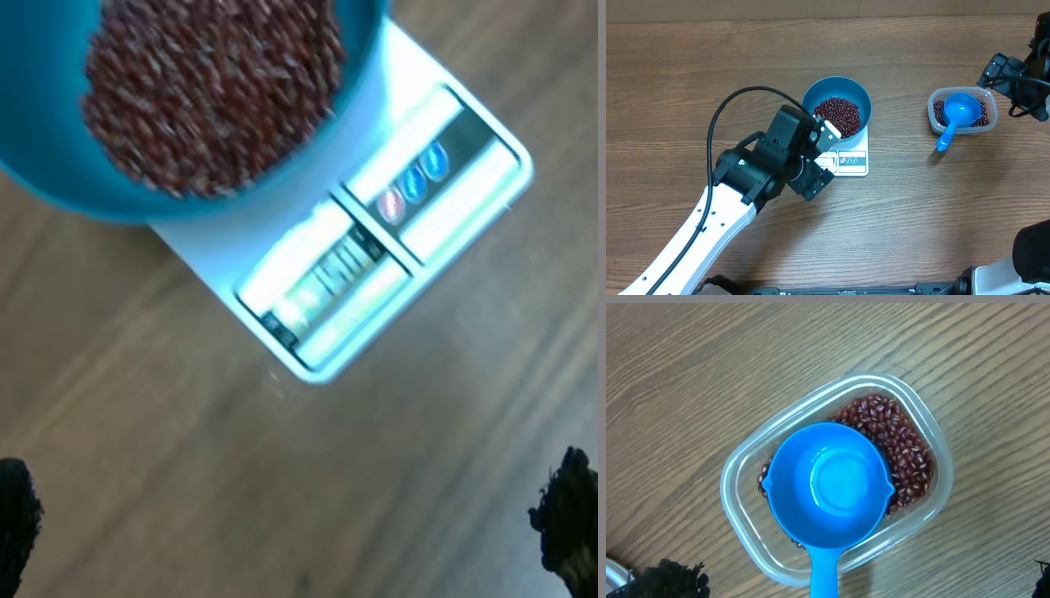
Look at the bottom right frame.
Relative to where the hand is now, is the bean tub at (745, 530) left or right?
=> Left, I think.
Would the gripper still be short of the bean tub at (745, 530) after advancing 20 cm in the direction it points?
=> No
